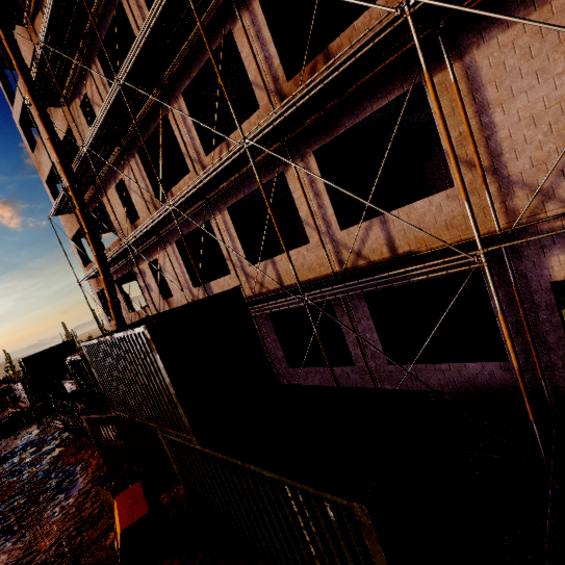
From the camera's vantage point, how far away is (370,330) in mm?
9436

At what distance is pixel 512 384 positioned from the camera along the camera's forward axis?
24.6 ft

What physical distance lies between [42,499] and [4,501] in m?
2.72

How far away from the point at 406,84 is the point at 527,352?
6.13 meters

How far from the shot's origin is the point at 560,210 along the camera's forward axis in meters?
6.15

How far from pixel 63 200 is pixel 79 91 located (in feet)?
17.6

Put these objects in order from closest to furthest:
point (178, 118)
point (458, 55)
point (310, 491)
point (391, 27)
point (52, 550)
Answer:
point (310, 491)
point (391, 27)
point (458, 55)
point (52, 550)
point (178, 118)

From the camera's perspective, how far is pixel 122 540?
6.78 metres

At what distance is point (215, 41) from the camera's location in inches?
388

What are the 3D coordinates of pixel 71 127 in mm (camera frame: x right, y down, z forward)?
(-10906, -7940, 17320)

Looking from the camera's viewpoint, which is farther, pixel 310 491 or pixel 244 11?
pixel 244 11

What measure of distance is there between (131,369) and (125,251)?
9.35 metres

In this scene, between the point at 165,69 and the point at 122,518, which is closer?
the point at 122,518

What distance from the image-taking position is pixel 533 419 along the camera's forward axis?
577 cm

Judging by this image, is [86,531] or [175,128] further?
[175,128]

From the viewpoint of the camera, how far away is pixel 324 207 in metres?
9.22

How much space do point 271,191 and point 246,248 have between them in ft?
12.9

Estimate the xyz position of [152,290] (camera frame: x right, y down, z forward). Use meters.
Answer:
(-6.83, 0.48, 17.27)

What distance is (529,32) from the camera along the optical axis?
5777 mm

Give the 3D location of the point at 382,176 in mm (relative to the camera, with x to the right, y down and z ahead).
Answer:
(3626, -3833, 12453)

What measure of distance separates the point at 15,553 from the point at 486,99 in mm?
16723

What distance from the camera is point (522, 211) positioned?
634cm

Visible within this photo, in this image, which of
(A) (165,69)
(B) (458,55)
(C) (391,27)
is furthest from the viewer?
(A) (165,69)
